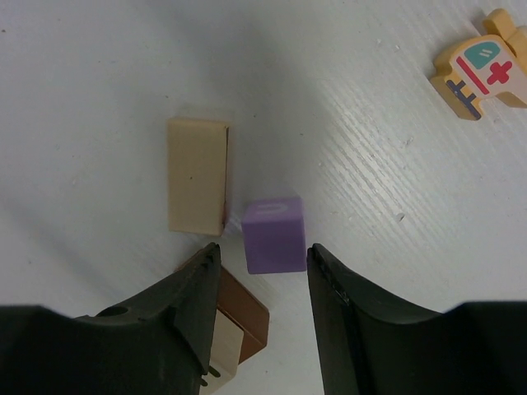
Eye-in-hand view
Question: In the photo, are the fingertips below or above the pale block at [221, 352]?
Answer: In the photo, the fingertips are above the pale block at [221, 352].

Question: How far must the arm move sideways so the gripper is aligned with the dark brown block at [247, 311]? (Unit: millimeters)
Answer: Roughly 9 millimeters left for the dark brown block at [247, 311].

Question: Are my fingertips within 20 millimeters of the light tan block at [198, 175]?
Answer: No.

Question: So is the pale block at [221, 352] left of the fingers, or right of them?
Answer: Left, judging by the image.

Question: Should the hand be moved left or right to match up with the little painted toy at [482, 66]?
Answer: Easy: right.

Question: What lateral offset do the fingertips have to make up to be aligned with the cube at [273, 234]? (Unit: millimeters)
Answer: Close to 5 millimeters right.

